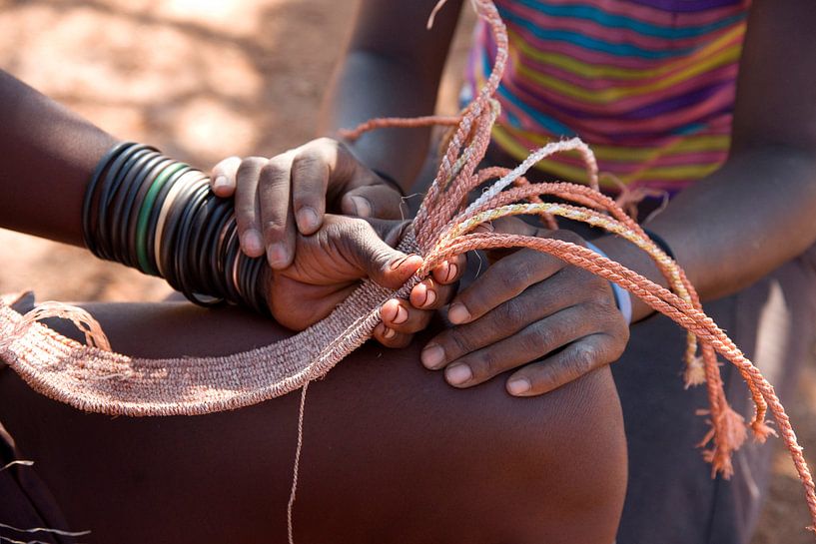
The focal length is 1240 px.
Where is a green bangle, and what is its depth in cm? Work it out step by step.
Location: (146, 215)
Edges: (139, 268), (165, 169)
Size in the image = √((165 − 139)² + (268 − 169)²) = 102 px
Physical size ≈ 6.1 cm
Distance from the camera = focal length × physical size ÷ size in the image = 1240 × 6.1 ÷ 102 = 74.2 cm
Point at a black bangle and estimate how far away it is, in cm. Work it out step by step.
Location: (92, 194)
Edges: (86, 247), (116, 144)
Size in the image = √((116 − 86)² + (247 − 144)²) = 107 px
Physical size ≈ 6.4 cm
Distance from the camera = focal length × physical size ÷ size in the image = 1240 × 6.4 ÷ 107 = 74.2 cm
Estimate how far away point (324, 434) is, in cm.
68.5
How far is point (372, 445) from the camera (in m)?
0.68
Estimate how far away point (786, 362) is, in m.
0.90
